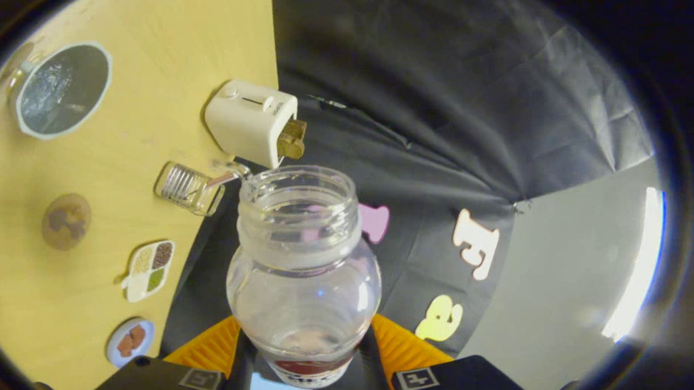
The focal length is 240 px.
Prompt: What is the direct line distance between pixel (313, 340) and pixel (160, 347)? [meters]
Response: 0.936 metres

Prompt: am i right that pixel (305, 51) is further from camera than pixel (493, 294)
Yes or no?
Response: no

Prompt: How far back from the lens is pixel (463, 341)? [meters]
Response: 0.903 metres

